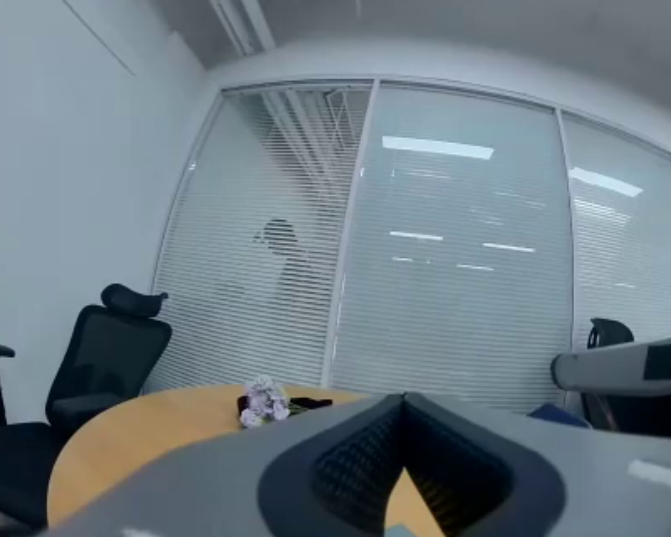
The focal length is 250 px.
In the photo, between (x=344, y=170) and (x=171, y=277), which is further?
(x=171, y=277)

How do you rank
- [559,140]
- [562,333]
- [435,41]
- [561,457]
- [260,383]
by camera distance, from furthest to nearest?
[435,41] → [559,140] → [562,333] → [260,383] → [561,457]

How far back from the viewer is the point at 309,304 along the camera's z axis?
1.131 meters

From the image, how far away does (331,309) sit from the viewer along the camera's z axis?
3.590 ft

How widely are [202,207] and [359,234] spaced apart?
3.047 feet

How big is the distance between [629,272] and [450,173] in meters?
1.126

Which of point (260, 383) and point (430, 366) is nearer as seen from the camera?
point (260, 383)

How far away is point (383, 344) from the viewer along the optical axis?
3.380 feet

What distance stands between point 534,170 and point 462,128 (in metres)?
0.447

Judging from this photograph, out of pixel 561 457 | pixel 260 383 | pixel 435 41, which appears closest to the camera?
pixel 561 457

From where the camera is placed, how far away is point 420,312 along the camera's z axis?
1015 mm

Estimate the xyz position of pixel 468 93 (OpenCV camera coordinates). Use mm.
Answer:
(720, -1044, 1153)

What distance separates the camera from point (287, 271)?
1.189 metres

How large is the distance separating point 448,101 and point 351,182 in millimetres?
753

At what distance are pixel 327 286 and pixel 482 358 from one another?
0.744 metres

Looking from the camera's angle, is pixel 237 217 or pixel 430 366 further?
pixel 237 217

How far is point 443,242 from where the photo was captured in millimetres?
1043

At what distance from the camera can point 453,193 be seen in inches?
42.09

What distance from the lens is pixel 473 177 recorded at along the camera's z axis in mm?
1059

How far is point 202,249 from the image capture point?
1.343 meters

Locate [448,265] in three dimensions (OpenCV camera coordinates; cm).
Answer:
(48.7, -1.2, 101.8)

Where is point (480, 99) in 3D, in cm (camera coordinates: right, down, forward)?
(78.1, -99.6, 112.9)

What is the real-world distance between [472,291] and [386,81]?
1.291m
